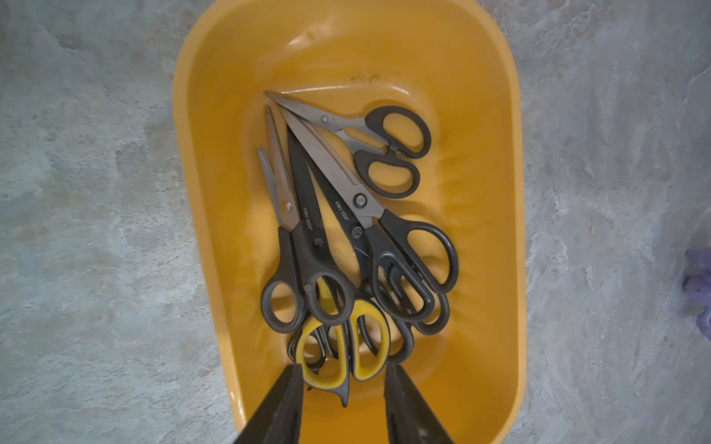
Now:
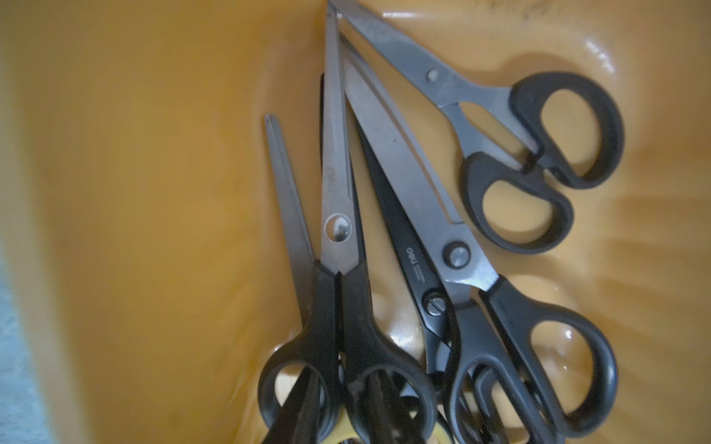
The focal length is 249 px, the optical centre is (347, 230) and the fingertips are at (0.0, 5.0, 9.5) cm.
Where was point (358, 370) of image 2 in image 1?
[308, 278]
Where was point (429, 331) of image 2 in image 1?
[360, 254]
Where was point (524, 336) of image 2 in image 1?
[403, 238]
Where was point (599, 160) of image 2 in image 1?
[421, 146]
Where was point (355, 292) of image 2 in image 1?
[299, 236]
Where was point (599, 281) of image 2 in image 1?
[443, 208]
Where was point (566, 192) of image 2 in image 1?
[410, 163]
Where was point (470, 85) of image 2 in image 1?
[345, 120]
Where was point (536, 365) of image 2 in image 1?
[414, 254]
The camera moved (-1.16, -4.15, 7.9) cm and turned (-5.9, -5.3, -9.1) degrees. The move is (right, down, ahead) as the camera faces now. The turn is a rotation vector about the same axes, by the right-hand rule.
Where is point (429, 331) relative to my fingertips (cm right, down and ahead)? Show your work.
Same point in image 1: (360, 254)
Lens distortion: small
Corrected for the turn = (360, 254) rotated by (5.9, 5.3, 9.1) degrees = (381, 232)
Shift in y = 232 − 331 = -99 px
Pixels from centre = 232 − 230 = 2 px
Depth = (focal length × move down − pixels from centre × move ahead) ÷ shift = (249 × (-4.15) − 2 × 7.9) ÷ (-99) = (-1033.35 − 15.8) ÷ (-99) = -1049.15 ÷ (-99) = 10.6 cm
Right of the camera ≈ 3.5 cm
Down from the camera ≈ 4.0 cm
From the fingertips = (right, down, depth) − fingertips = (3.5, 4.0, 10.6) − (0.0, 5.0, 9.5) = (3.5, -1.0, 1.1) cm
Between the fingers? maybe
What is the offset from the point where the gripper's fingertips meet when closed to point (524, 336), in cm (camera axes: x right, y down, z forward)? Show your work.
Same point in image 1: (403, 238)
Lens distortion: small
Corrected for the turn = (403, 238) rotated by (5.9, 5.3, 9.1) degrees = (428, 223)
Shift in y = 223 − 336 = -113 px
Pixels from centre = 223 − 230 = -7 px
Depth = (focal length × move down − pixels from centre × move ahead) ÷ shift = (249 × (-4.15) − (-7) × 7.9) ÷ (-113) = (-1033.35 − (-55.3)) ÷ (-113) = -978.05 ÷ (-113) = 8.7 cm
Right of the camera ≈ 6.3 cm
Down from the camera ≈ 3.4 cm
From the fingertips = (right, down, depth) − fingertips = (6.3, 3.4, 8.7) − (0.0, 5.0, 9.5) = (6.3, -1.6, -0.8) cm
Between the fingers? no
